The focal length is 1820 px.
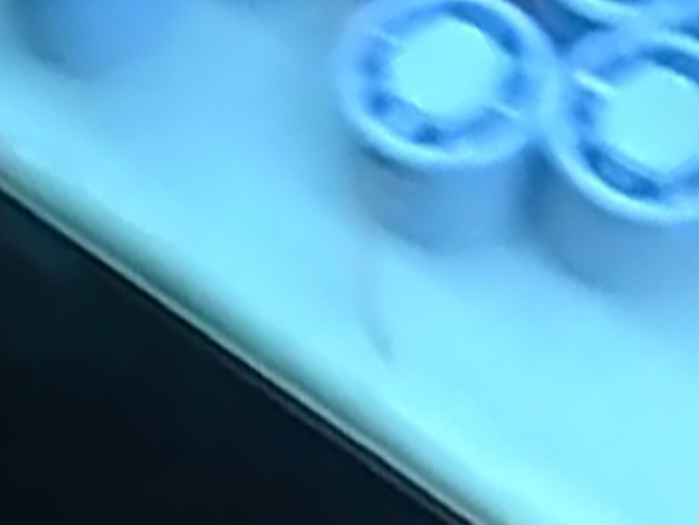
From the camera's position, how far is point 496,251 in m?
0.52

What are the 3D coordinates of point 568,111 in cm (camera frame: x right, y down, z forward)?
(5.8, -4.0, 48.5)

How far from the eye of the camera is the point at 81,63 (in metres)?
0.55

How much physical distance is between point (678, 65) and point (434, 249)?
8.5 centimetres

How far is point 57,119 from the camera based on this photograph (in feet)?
1.79

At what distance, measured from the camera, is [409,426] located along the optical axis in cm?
50.8

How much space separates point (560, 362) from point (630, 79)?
0.09 m

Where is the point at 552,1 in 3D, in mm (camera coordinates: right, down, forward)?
(56, -72, 503)

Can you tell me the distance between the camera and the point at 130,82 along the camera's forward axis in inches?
21.40

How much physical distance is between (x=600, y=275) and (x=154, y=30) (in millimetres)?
151

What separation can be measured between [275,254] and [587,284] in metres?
0.09

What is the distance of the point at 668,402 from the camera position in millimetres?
522

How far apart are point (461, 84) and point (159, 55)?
0.10 metres

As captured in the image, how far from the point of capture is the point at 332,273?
1.681 feet

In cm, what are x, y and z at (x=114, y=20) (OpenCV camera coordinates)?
(-7.1, -7.3, 54.9)

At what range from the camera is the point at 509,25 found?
1.622 ft

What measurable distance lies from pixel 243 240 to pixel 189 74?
5.5cm

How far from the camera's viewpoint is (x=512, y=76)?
489 mm
